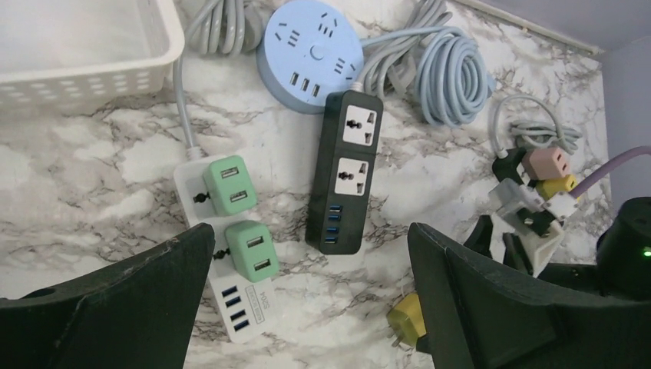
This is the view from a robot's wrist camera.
[request] A person faces the camera. To push the green adapters near 230,184 toward the black power strip near 343,174, which way should they slide it, their right or left?
[reply] Left.
[request] If you rotated the image a half turn, which side of the green adapters near 230,184 would the black power strip near 343,174 be on, right or left?
[reply] Left.
